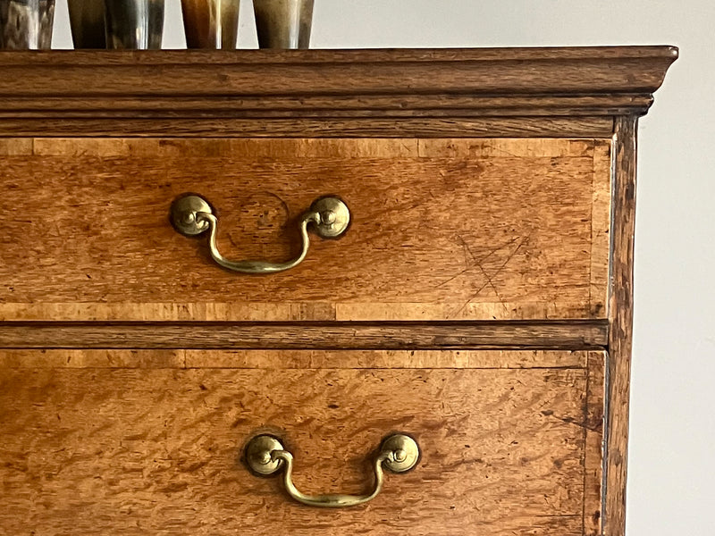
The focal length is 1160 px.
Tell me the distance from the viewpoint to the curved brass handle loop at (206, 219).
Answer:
The camera is 77.0 centimetres from the curved brass handle loop at (206, 219).
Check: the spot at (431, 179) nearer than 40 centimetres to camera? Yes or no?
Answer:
No
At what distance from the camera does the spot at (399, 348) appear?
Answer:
I'd say 78.6 centimetres.
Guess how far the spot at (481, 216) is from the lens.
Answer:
Roughly 77.5 centimetres from the viewpoint.
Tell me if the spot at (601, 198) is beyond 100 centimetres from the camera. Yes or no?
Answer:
No
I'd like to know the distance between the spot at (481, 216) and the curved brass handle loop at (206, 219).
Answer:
I'd say 18.4 centimetres.
